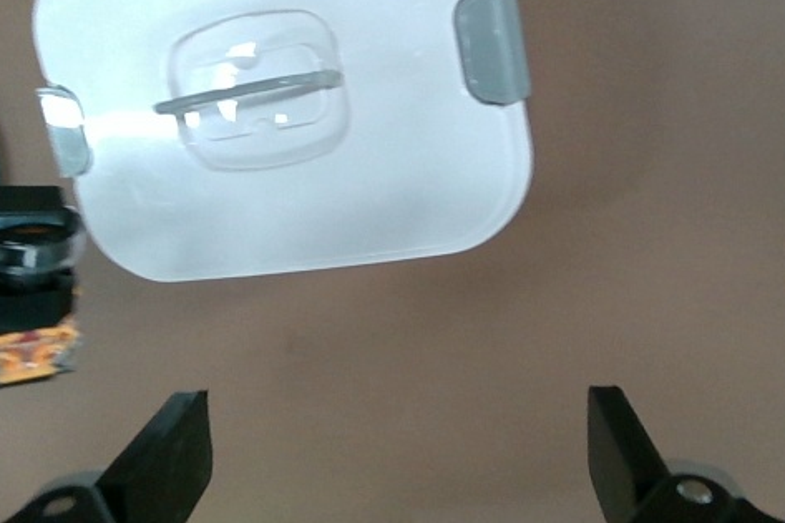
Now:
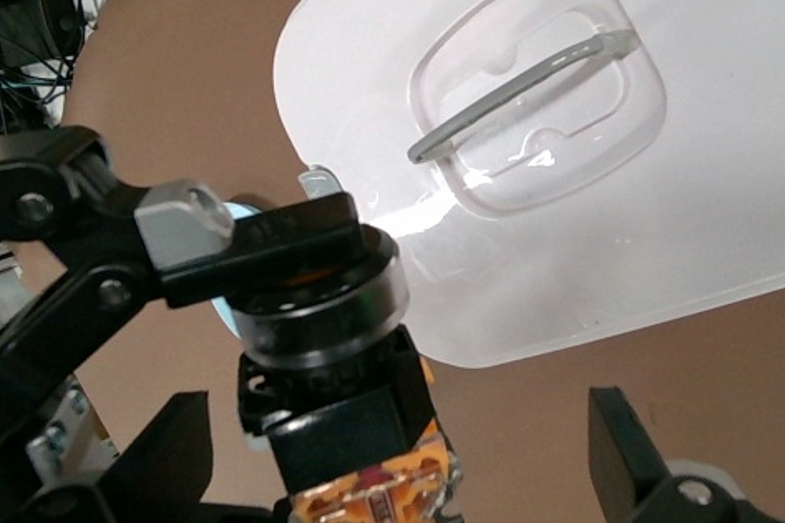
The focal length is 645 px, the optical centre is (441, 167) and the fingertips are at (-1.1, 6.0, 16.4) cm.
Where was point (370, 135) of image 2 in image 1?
[121, 78]
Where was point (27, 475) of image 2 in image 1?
out of view
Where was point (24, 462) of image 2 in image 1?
out of view
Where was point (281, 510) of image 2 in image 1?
out of view
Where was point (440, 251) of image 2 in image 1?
[156, 185]
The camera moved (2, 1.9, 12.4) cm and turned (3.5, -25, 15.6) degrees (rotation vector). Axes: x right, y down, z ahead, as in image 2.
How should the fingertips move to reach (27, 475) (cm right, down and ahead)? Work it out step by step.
Same point in image 1: out of view, so can't triangulate
Depth by eye ~ 16.6 cm
Right of the camera ~ -10.8 cm
Down from the camera ~ 8.1 cm
From the fingertips = (right, down, depth) - fingertips = (-10.8, 8.1, 16.6) - (-1.1, 6.0, 16.4) = (-9.7, 2.1, 0.2) cm
Would closing now pinch that exact spot? no
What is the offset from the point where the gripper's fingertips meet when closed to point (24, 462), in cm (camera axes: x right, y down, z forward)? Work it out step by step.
Same point in image 1: out of view, so can't triangulate
Depth by eye ~ 16.5 cm
Right of the camera ~ -10.8 cm
Down from the camera ~ 7.7 cm
From the fingertips = (right, down, depth) - fingertips = (-10.8, 7.7, 16.5) - (-1.1, 6.0, 16.4) = (-9.7, 1.7, 0.1) cm
Would closing now pinch that exact spot? no
